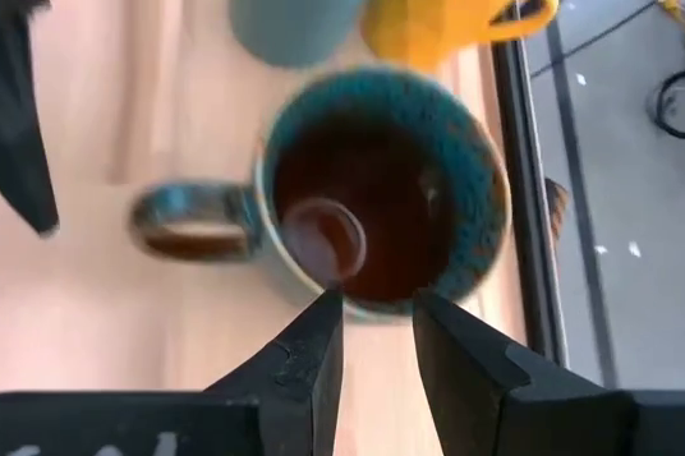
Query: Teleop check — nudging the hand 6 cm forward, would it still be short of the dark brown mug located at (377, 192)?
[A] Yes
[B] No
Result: [A] Yes
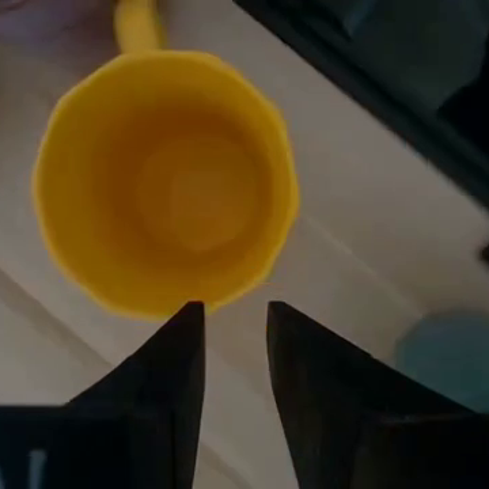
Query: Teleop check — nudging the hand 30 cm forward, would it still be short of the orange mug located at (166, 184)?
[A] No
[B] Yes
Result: [A] No
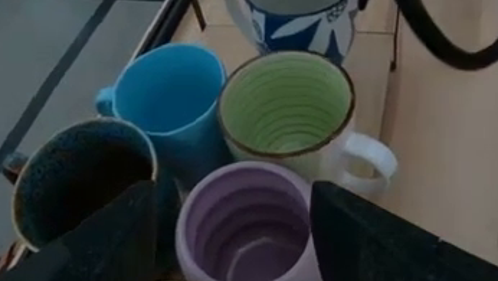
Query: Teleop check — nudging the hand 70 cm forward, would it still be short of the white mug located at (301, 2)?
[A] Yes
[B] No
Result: [B] No
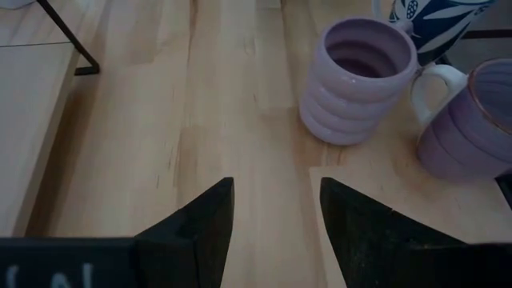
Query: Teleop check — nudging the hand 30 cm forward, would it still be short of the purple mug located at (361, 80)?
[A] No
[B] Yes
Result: [A] No
